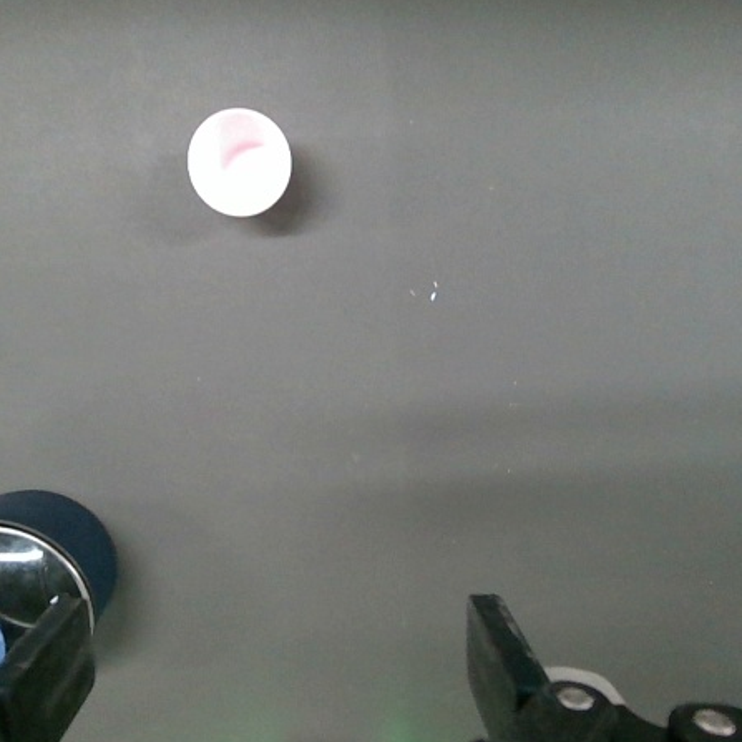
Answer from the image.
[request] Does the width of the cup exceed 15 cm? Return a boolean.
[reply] False
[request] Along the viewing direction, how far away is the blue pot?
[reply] 55 cm.
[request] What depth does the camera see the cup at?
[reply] 52 cm.
